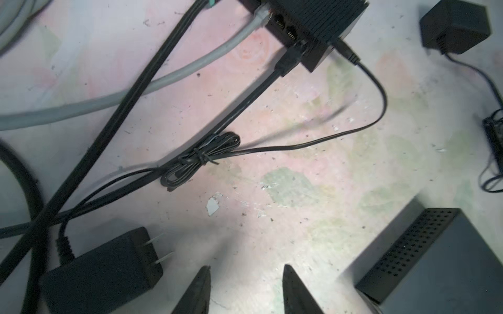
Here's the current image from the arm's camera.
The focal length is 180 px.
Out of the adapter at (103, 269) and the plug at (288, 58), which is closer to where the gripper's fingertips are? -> the adapter
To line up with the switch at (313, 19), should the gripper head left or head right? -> right
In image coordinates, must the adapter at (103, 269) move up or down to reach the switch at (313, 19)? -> up
